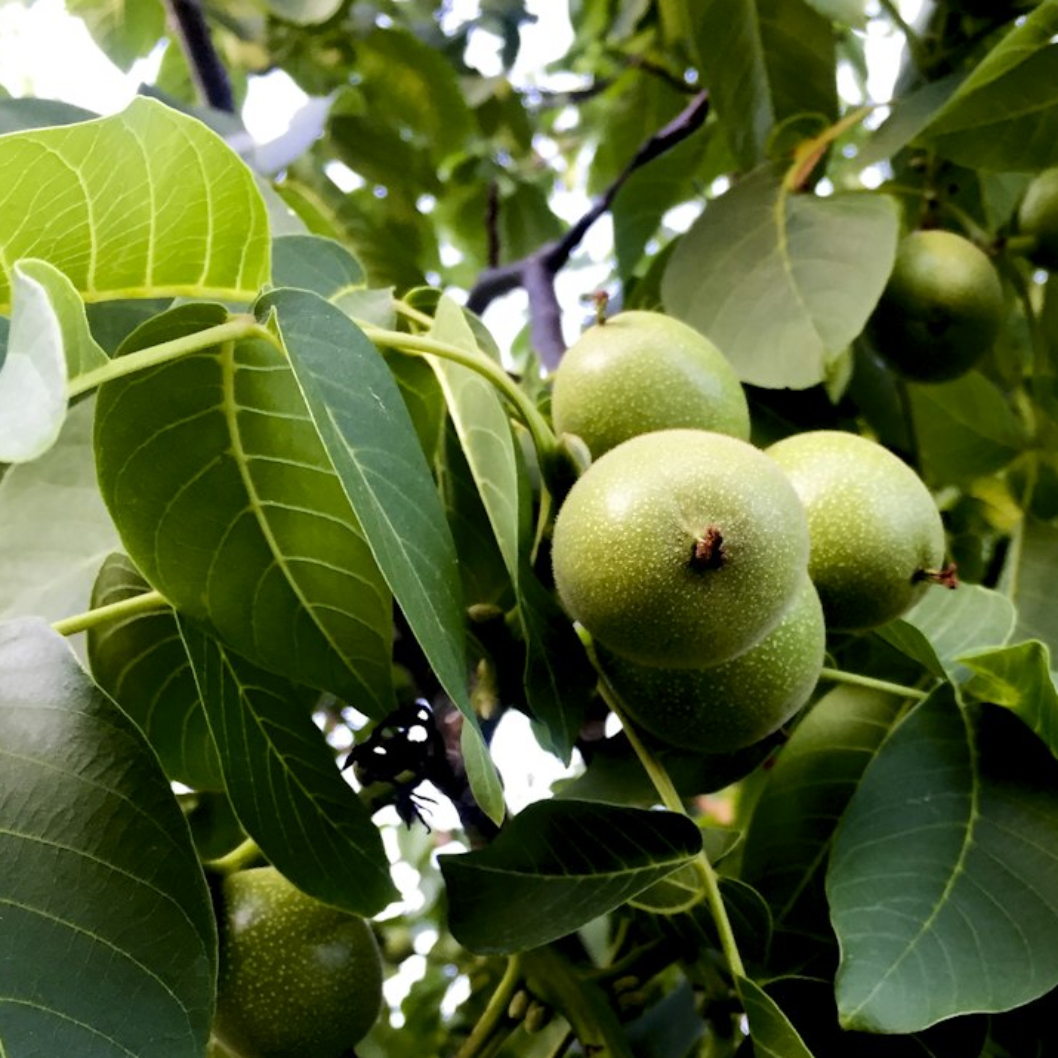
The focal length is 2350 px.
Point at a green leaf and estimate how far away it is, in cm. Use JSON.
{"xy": [388, 496], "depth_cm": 35.5}
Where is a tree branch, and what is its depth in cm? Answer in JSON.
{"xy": [571, 241], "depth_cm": 65.2}
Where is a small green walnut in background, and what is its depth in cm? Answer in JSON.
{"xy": [292, 975], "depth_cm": 41.4}
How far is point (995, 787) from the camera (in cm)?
42.3
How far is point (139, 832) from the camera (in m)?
0.343
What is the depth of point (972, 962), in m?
0.389
